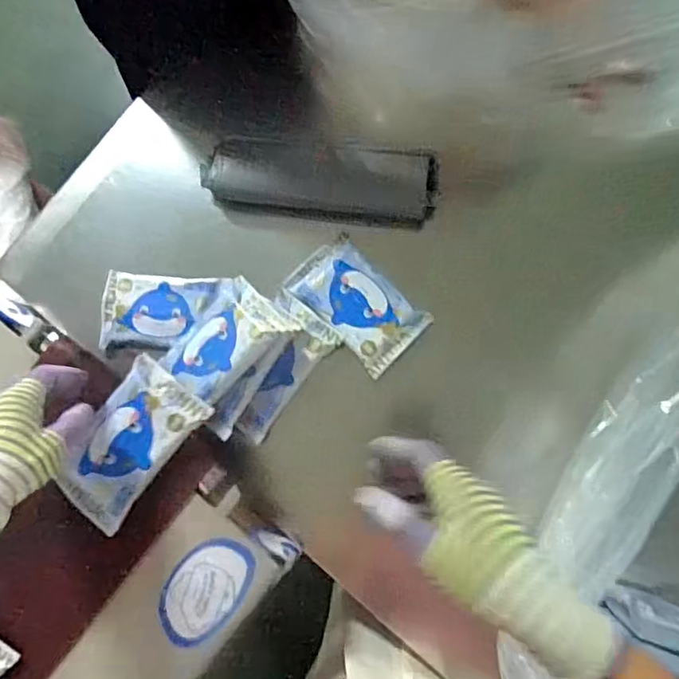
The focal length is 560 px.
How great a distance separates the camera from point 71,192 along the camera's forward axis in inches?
25.75

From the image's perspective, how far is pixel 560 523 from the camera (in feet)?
1.410

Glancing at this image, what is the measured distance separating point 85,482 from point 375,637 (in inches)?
13.27

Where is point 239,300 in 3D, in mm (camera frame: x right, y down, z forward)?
(-100, -39, 561)

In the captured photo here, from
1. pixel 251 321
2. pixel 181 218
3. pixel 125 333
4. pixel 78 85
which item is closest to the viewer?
pixel 251 321

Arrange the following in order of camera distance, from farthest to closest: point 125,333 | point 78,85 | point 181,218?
point 78,85 > point 181,218 > point 125,333

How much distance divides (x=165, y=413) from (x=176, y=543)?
0.385 ft

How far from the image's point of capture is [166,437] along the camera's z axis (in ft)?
1.638

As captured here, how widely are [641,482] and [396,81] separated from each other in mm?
483

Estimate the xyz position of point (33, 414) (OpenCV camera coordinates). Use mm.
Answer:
(-232, 56, 423)

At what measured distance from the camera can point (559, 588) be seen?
31.5 cm

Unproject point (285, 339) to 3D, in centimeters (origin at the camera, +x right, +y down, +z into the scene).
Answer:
(-5.4, 0.0, 56.2)

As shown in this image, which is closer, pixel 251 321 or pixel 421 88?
pixel 251 321

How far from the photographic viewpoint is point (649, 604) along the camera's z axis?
1.577 feet

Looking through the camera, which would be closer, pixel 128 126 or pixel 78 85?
pixel 128 126

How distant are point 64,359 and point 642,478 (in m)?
0.511

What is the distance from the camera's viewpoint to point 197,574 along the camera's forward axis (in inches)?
19.67

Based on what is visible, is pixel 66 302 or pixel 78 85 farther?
pixel 78 85

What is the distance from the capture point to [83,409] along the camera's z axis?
46.0 centimetres

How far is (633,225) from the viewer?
2.368 feet

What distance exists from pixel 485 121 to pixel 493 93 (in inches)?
1.29

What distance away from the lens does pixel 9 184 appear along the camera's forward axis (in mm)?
846

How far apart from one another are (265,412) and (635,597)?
37.3 cm
